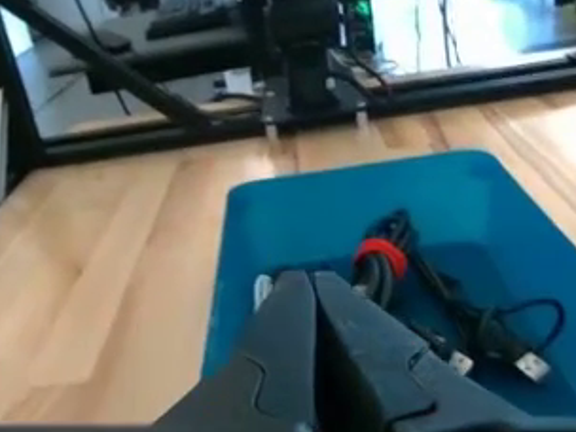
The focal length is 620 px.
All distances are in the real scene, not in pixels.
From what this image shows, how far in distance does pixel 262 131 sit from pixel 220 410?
68.7 cm

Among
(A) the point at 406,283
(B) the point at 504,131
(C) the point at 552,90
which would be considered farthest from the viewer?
(C) the point at 552,90

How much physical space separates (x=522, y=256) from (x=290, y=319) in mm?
325

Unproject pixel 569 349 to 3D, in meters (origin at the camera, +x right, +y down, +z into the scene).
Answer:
(0.139, 0.066, 0.315)

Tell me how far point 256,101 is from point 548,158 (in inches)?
16.04

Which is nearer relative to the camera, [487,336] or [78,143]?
[487,336]

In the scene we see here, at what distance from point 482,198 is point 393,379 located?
391 millimetres

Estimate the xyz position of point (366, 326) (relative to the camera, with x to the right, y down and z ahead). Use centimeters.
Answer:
(1.0, 1.5, 8.3)

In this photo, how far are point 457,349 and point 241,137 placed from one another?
0.455m

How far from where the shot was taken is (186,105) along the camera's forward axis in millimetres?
732

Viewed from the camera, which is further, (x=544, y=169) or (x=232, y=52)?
(x=232, y=52)

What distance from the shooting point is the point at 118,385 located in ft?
1.197

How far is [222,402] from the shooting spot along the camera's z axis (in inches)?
2.44

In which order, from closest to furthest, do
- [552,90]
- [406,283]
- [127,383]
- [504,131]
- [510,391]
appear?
[510,391], [127,383], [406,283], [504,131], [552,90]

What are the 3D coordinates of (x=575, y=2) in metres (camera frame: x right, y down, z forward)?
(1.940, -1.447, 4.187)

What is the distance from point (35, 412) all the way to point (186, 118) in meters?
0.452

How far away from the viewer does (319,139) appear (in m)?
0.700

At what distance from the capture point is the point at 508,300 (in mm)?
385

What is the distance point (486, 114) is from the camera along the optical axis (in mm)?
693

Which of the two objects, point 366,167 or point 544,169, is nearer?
point 366,167

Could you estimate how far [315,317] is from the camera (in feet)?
0.281

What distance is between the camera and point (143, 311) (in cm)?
43.2

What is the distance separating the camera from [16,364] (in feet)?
1.298
